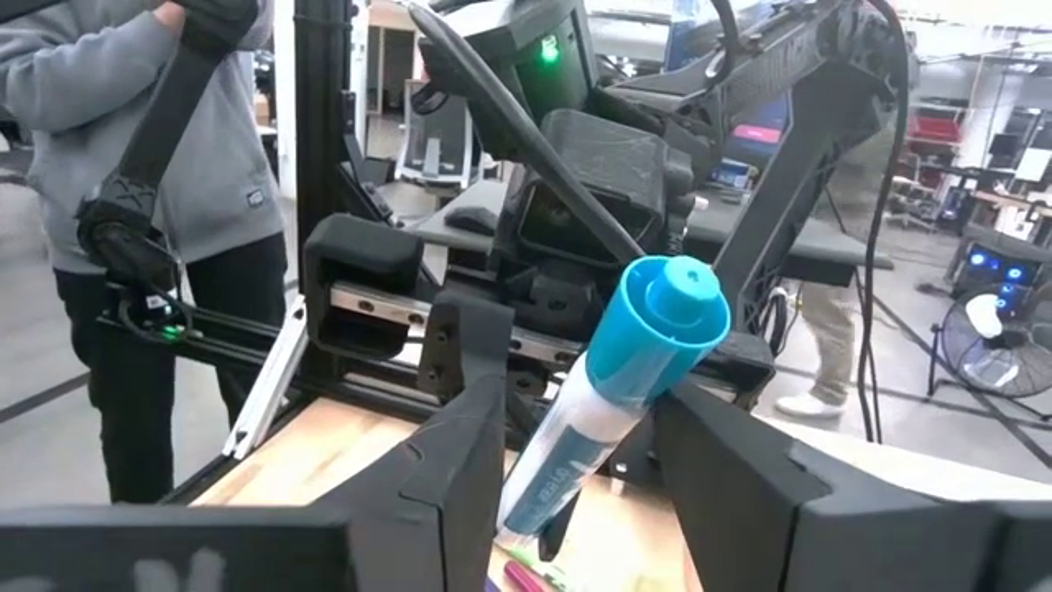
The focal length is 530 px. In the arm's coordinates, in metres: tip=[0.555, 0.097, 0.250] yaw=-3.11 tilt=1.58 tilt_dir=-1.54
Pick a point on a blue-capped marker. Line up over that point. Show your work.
Blue-capped marker: pixel (663, 328)
Going straight down, the gripper lands at: (569, 425)
Gap right in the picture ≈ 0.005 m
Gap up in the picture ≈ -0.022 m (as if seen from straight overhead; perspective puts the point's pixel above the landing spot)
Picture right, in the arm's axes = (cos(yaw), sin(yaw)) = (cos(-3.11), sin(-3.11)) = (-1.000, -0.032)
Picture up, in the arm's axes = (-sin(yaw), cos(yaw)) = (0.032, -1.000)
Move = gap right * picture right + gap up * picture up = 0.005 * (-1.000, -0.032) + (-0.022) * (0.032, -1.000) = (-0.006, 0.022) m
Target = tip + move = (0.555, 0.097) + (-0.006, 0.022) = (0.549, 0.119) m
Distance to move = sqrt((-0.006)^2 + 0.022^2) = 0.023 m
Lined up already (within 0.02 m)? 0.023 >= 0.02, so no
